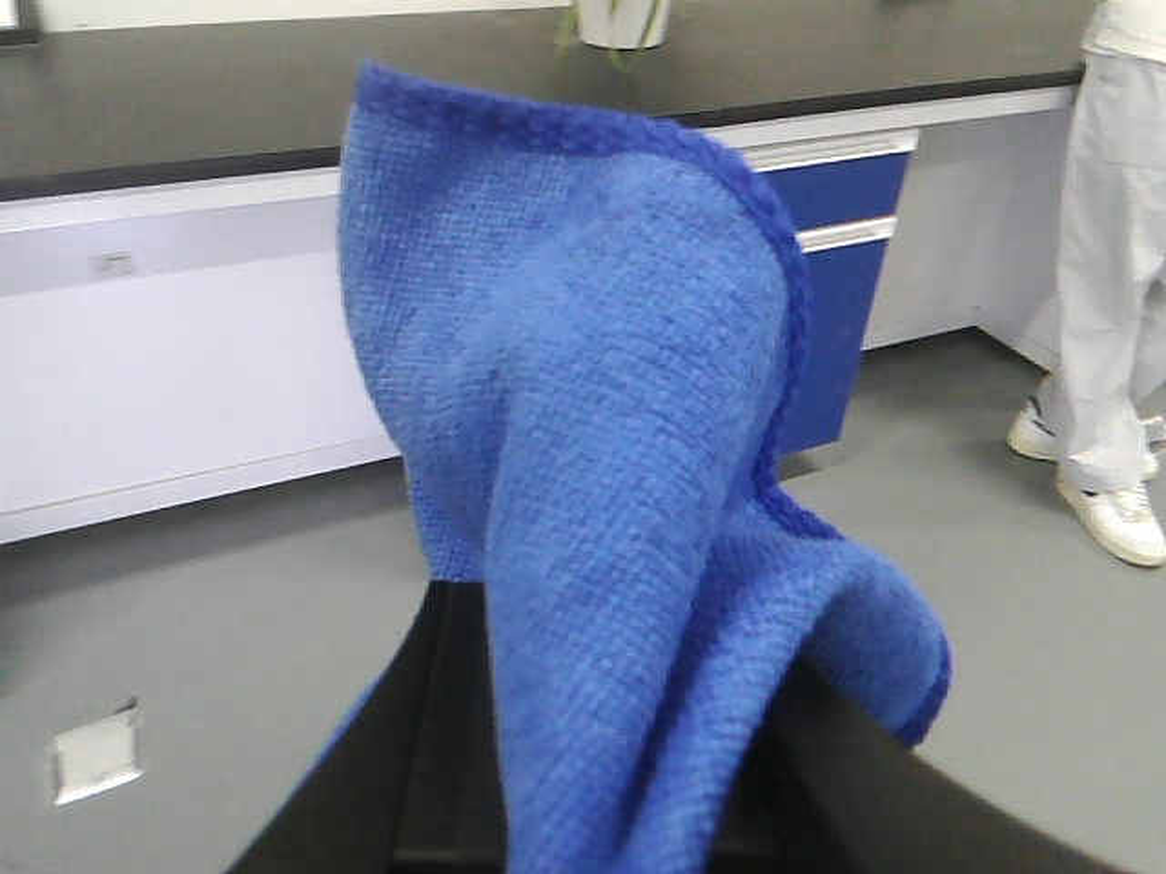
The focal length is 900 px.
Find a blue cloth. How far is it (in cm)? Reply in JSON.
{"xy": [602, 474], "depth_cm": 8.9}
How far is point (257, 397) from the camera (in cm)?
159.2
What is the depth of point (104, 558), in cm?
154.7
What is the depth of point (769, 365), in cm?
10.5
